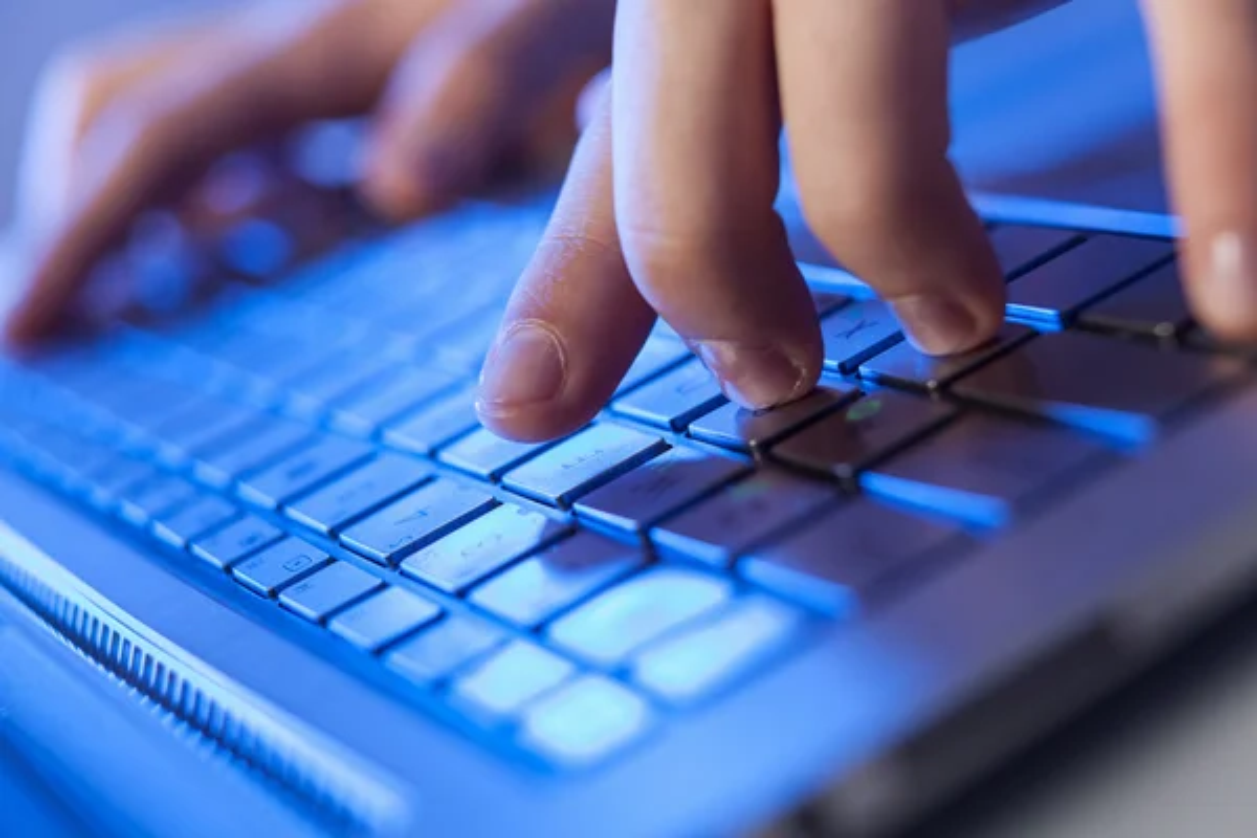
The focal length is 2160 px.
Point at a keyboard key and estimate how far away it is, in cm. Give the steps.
Position in the image: (1096, 384)
Opposite edges: (960, 382), (1235, 376)
Apparent size = √((1235 − 960)² + (382 − 376)²) = 275 px
Real size ≈ 3.0 cm
Depth = focal length × real size / apparent size = 2160 × 3.0 / 275 = 23.6 cm
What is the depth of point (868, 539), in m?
0.228
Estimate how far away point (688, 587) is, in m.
0.235
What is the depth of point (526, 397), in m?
0.273
